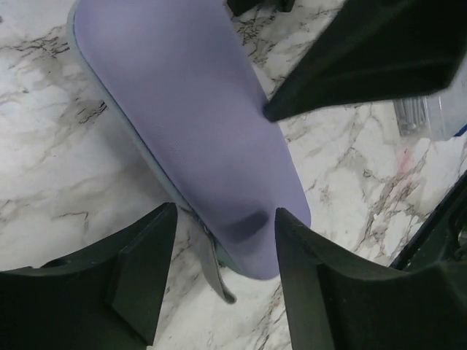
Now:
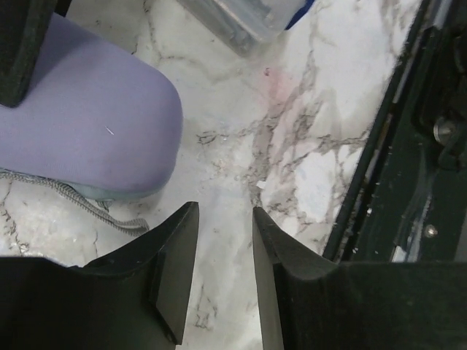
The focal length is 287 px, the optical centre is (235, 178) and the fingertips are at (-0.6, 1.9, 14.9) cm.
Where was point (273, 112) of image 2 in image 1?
[398, 176]
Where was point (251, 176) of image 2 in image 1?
[373, 209]
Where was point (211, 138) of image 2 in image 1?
[369, 175]
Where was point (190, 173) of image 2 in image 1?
[352, 190]
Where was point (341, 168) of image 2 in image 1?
[409, 229]
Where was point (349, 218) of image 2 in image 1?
[395, 264]
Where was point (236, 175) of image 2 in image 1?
[368, 204]
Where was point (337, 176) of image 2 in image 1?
[406, 232]
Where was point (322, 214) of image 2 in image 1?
[390, 252]
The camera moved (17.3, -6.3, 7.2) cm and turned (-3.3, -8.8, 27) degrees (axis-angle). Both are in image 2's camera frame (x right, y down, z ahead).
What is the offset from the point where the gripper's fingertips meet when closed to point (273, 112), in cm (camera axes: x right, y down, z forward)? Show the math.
In image 1: (398, 176)
Lens distortion: small
Without the rotation = (398, 176) rotated by (3.3, 8.8, -27) degrees = (437, 65)
Shift in x = 437 - 273 = 164 px
Pixels from centre = 437 - 235 = 202 px
Depth = (focal length · move right - pixels from centre · move ahead) / shift = (287 · 17.3 - 202 · 7.2) / 164 = (4965.1 - 1454.4) / 164 = 3510.7 / 164 = 21.4 cm
Right of the camera = (x - centre x) · depth / focal length = (273 - 235) · 21.4 / 287 = 2.8 cm
Down from the camera = (y - centre y) · depth / focal length = (112 - 178) · 21.4 / 287 = -4.9 cm
Offset = (right, down, depth) - fingertips = (2.8, -4.9, 21.4) - (-0.6, 1.9, 14.9) = (3.4, -6.8, 6.5) cm
Would the fingertips close on that exact spot? no
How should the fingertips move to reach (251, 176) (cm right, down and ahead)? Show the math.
In image 1: (373, 209)
Lens distortion: small
Without the rotation = (373, 209) rotated by (3.3, 8.8, -27) degrees = (426, 112)
Shift in x = 426 - 251 = 175 px
Pixels from centre = 426 - 235 = 191 px
Depth = (focal length · move right - pixels from centre · move ahead) / shift = (287 · 17.3 - 191 · 7.2) / 175 = (4965.1 - 1375.2) / 175 = 3589.9 / 175 = 20.5 cm
Right of the camera = (x - centre x) · depth / focal length = (251 - 235) · 20.5 / 287 = 1.1 cm
Down from the camera = (y - centre y) · depth / focal length = (176 - 178) · 20.5 / 287 = -0.1 cm
Offset = (right, down, depth) - fingertips = (1.1, -0.1, 20.5) - (-0.6, 1.9, 14.9) = (1.7, -2.0, 5.6) cm
Would the fingertips close on that exact spot? no
